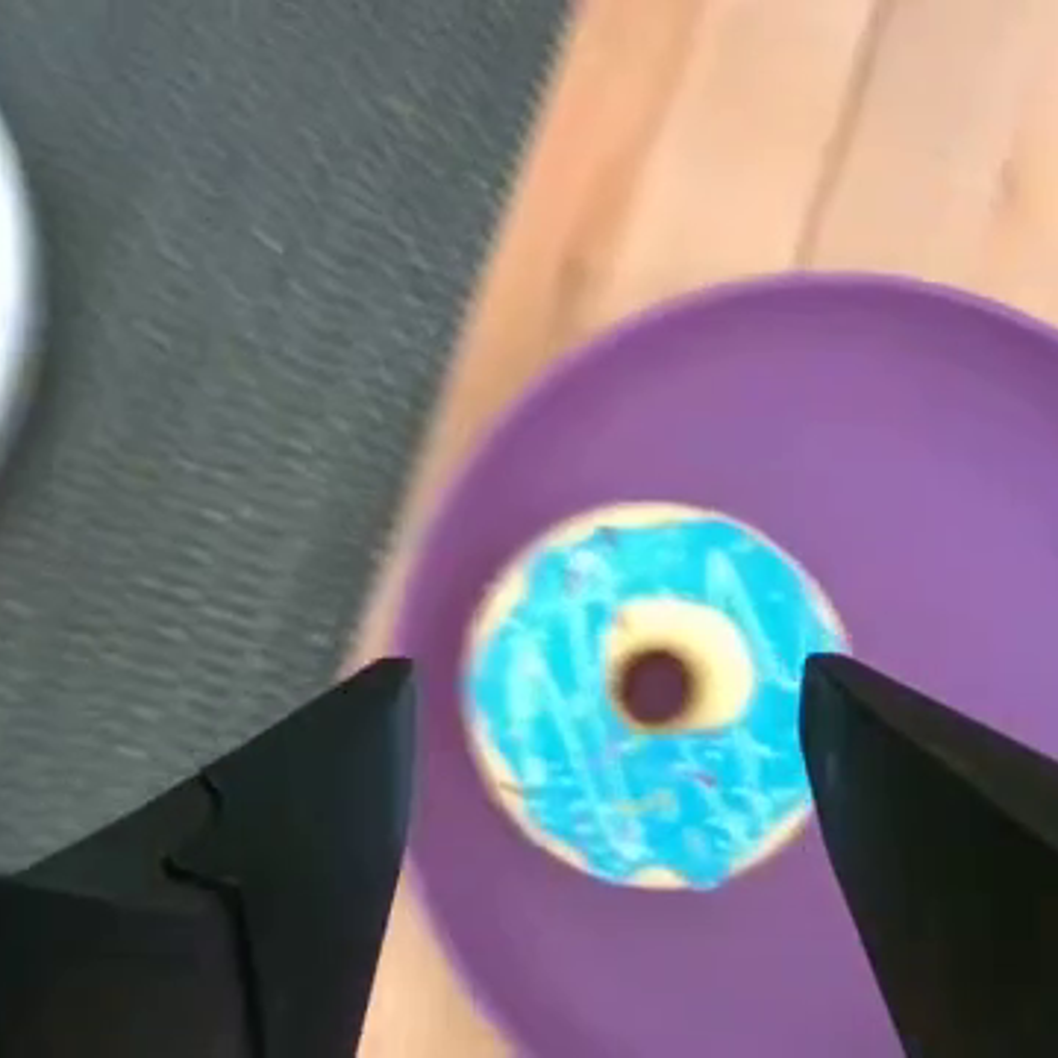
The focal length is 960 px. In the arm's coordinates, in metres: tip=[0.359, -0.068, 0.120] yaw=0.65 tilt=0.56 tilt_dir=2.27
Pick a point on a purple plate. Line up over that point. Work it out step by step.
Purple plate: at (1015, 527)
Where the gripper would land: (595, 725)
Offset right in the image ≈ 0.099 m
Offset up in the image ≈ 0.046 m
Image right, in the arm's axes = (cos(yaw), sin(yaw)) = (cos(0.65), sin(0.65)) = (0.796, 0.605)
Image up, in the arm's axes = (-sin(yaw), cos(yaw)) = (-0.605, 0.796)
Move = offset right * image right + offset up * image up = 0.099 * (0.796, 0.605) + 0.046 * (-0.605, 0.796) = (0.051, 0.097) m
Target = tip + move = (0.359, -0.068) + (0.051, 0.097) = (0.410, 0.029) m
Length of the move = sqrt(0.051^2 + 0.097^2) = 0.110 m
Lined up before the move (within 0.02 m)? 0.110 >= 0.02, so no
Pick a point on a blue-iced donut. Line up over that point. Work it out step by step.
Blue-iced donut: at (650, 627)
Where the gripper would land: (595, 725)
Offset right in the image ≈ 0.012 m
Offset up in the image ≈ 0.020 m
Image right, in the arm's axes = (cos(yaw), sin(yaw)) = (cos(0.65), sin(0.65)) = (0.796, 0.605)
Image up, in the arm's axes = (-sin(yaw), cos(yaw)) = (-0.605, 0.796)
Move = offset right * image right + offset up * image up = 0.012 * (0.796, 0.605) + 0.020 * (-0.605, 0.796) = (-0.003, 0.023) m
Target = tip + move = (0.359, -0.068) + (-0.003, 0.023) = (0.356, -0.045) m
Length of the move = sqrt((-0.003)^2 + 0.023^2) = 0.023 m
Lined up before the move (within 0.02 m)? 0.023 >= 0.02, so no
